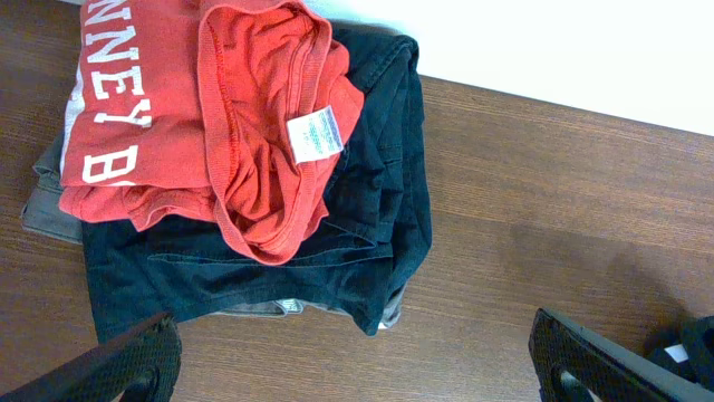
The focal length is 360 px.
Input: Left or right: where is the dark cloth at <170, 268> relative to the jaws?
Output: Left.
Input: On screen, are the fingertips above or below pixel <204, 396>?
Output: Above.
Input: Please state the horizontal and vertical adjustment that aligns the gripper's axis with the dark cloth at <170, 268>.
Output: Left 146 mm, down 98 mm.
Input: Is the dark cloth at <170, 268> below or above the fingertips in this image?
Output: Above.
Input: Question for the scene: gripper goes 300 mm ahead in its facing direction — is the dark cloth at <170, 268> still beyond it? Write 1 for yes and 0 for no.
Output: 0
